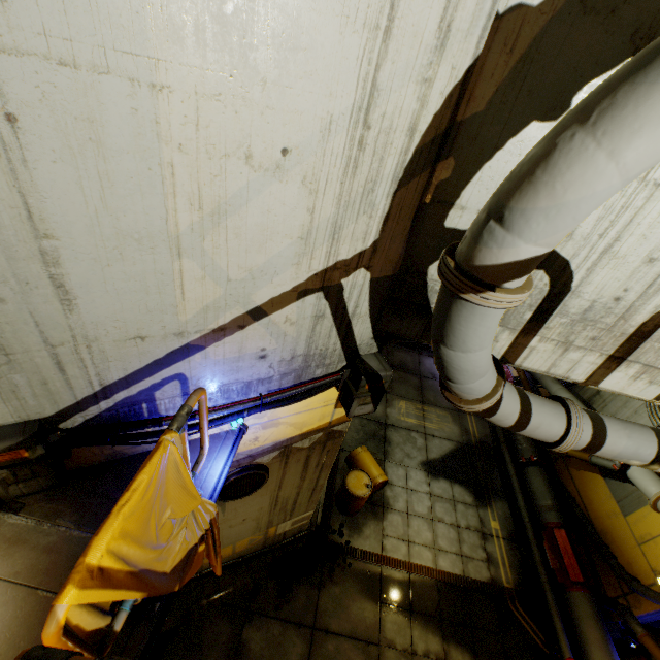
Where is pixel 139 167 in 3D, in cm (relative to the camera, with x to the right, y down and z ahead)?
(-111, -95, 193)

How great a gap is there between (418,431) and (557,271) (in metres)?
9.86

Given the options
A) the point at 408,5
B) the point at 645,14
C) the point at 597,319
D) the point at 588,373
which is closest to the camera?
the point at 408,5

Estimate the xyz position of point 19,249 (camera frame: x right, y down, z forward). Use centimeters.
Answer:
(-182, -47, 193)

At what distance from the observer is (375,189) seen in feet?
8.91

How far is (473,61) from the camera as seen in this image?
2.39m

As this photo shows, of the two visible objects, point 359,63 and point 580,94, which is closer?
point 359,63

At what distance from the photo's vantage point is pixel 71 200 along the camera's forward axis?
189cm

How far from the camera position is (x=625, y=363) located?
370 cm

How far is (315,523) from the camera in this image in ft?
25.9

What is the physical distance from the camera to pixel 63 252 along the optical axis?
6.68 feet

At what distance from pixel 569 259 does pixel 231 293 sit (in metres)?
3.14

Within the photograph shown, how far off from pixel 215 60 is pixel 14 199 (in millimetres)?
1315

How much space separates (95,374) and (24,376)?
0.43m

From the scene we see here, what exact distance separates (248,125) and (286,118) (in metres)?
0.25

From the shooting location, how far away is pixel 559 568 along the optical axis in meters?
8.80

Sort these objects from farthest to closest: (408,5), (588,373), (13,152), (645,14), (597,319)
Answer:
(588,373) > (597,319) > (645,14) > (408,5) > (13,152)

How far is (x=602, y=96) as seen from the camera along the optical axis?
1.60m

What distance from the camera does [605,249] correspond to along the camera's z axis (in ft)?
9.91

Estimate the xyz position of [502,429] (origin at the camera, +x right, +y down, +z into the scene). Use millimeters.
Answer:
(6788, 3911, 12969)

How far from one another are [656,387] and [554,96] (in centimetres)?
349

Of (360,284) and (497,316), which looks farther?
(360,284)
